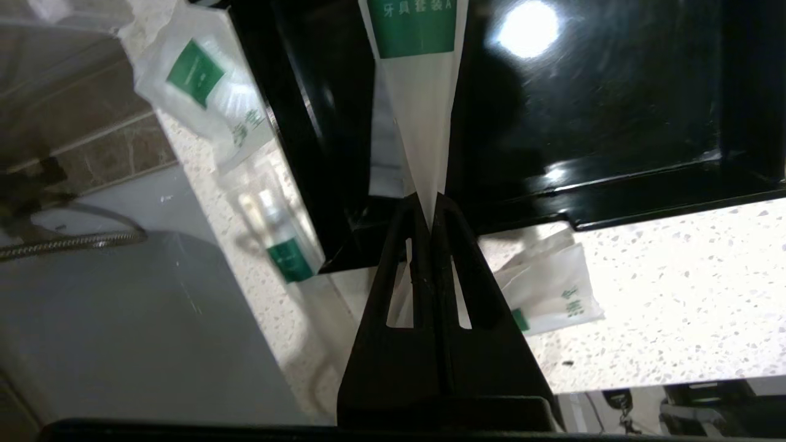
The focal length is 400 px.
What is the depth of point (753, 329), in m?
0.228
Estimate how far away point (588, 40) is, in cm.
19.3
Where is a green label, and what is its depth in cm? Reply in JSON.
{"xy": [194, 74], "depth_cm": 21.7}
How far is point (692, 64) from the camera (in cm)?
18.7
